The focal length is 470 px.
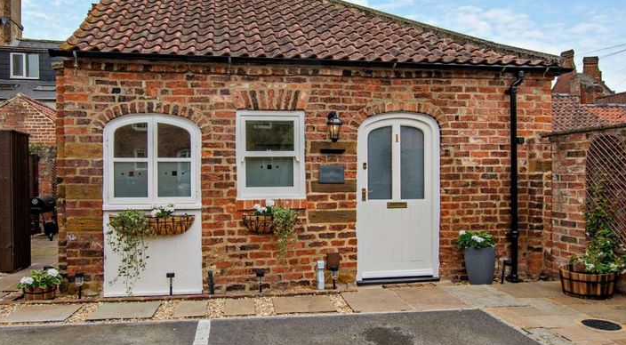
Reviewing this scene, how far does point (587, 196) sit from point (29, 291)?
7.61 metres

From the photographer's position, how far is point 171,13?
7.85 m

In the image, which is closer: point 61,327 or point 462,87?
point 61,327

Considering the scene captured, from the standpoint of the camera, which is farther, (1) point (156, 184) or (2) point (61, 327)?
(1) point (156, 184)

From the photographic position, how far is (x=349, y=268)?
685cm

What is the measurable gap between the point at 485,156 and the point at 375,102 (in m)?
1.89

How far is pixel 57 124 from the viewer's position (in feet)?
21.2

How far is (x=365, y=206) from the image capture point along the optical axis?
22.8ft

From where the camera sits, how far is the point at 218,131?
6.54 metres

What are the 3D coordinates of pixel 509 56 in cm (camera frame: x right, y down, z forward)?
(302, -179, 721)

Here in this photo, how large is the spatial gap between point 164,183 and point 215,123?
109 centimetres

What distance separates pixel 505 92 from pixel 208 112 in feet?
14.4

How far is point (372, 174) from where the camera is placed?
7.03m

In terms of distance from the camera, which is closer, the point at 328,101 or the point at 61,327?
the point at 61,327

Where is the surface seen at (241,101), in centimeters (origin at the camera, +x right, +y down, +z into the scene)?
(-98, -97, 657)

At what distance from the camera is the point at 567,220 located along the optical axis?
22.4ft

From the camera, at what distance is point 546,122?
718 cm

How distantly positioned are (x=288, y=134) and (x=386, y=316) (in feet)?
9.26

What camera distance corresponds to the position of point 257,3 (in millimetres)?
8820

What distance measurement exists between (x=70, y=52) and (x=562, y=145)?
273 inches

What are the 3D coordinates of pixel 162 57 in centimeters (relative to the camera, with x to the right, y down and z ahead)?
(-197, -151, 629)
